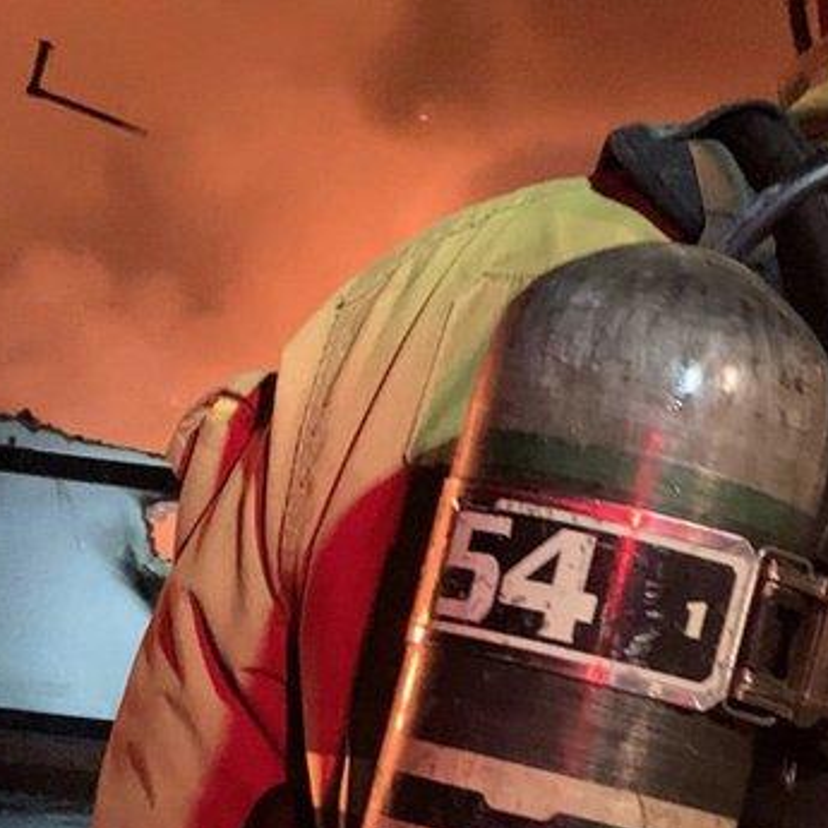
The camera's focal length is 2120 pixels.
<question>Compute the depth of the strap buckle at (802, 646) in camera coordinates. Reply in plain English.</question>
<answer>In camera coordinates, the strap buckle at (802, 646) has a depth of 81.6 cm.</answer>
